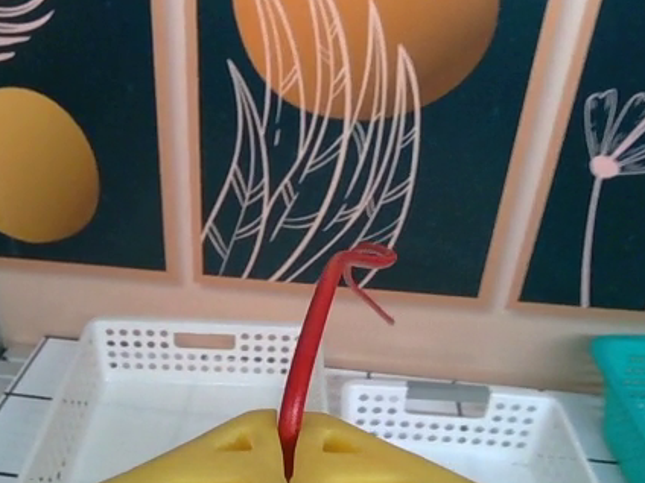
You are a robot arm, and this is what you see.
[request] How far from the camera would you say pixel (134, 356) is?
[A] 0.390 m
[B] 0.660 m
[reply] B
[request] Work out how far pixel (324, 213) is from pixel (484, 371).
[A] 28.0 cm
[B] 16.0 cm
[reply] A
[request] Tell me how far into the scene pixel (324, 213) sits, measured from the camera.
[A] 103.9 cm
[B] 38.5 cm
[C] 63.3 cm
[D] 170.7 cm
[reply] C
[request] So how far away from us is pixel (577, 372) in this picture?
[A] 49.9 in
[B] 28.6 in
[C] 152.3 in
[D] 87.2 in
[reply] B
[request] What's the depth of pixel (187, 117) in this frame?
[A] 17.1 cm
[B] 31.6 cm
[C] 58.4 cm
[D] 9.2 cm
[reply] C
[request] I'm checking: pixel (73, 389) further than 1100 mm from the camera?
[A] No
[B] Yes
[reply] A
